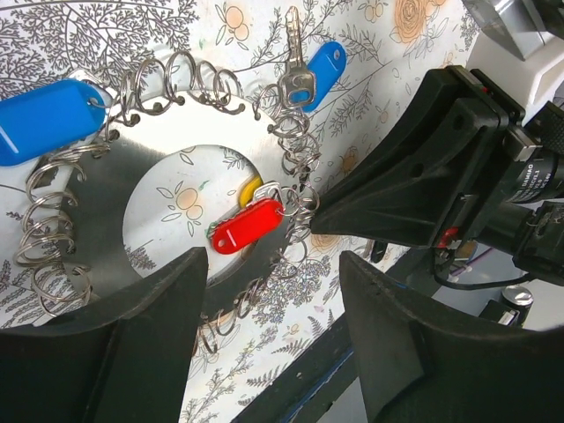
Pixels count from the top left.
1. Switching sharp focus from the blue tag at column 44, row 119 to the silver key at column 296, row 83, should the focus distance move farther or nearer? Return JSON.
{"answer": "farther"}
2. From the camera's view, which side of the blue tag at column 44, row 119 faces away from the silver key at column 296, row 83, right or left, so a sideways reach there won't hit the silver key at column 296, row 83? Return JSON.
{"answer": "left"}
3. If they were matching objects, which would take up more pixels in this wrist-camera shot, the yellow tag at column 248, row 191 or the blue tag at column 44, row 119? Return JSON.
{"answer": "the blue tag"}
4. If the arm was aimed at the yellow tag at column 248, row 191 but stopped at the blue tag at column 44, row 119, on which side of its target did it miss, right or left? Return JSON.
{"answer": "left"}
